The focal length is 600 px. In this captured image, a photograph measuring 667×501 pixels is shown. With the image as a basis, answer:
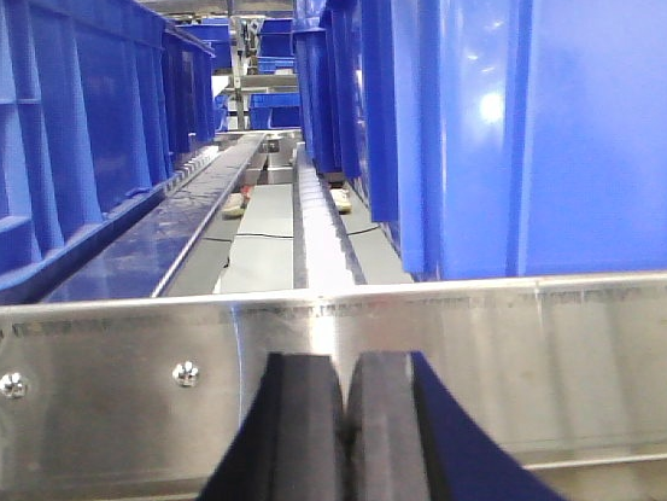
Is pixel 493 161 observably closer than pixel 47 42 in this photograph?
Yes

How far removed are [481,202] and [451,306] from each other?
44 millimetres

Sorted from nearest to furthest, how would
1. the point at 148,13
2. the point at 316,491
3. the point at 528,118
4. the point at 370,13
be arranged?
1. the point at 316,491
2. the point at 528,118
3. the point at 370,13
4. the point at 148,13

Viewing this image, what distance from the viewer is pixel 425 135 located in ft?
0.755

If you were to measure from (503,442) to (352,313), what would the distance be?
74 millimetres

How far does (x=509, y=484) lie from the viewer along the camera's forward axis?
0.074 metres

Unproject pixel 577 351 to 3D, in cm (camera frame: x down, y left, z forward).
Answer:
(4.0, -9.5, 23.4)

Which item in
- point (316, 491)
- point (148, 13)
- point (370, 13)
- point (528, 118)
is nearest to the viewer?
point (316, 491)

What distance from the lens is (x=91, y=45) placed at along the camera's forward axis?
38.4cm

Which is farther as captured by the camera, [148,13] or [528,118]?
[148,13]

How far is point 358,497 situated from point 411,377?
0.089 ft

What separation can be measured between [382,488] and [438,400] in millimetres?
20

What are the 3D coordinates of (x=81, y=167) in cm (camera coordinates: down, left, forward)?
(-5.0, 15.0, 35.7)

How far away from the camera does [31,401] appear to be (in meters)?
0.214

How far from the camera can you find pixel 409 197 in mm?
238

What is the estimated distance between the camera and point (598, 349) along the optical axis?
0.769 ft

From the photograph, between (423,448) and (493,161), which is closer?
(423,448)

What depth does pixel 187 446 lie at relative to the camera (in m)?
0.217

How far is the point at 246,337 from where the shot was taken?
0.217 metres

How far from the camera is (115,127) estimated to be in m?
0.436

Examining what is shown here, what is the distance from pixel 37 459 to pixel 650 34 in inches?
10.16

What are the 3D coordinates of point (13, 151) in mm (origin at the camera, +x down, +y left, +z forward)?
(-45, 146, 274)

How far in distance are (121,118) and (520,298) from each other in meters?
0.338
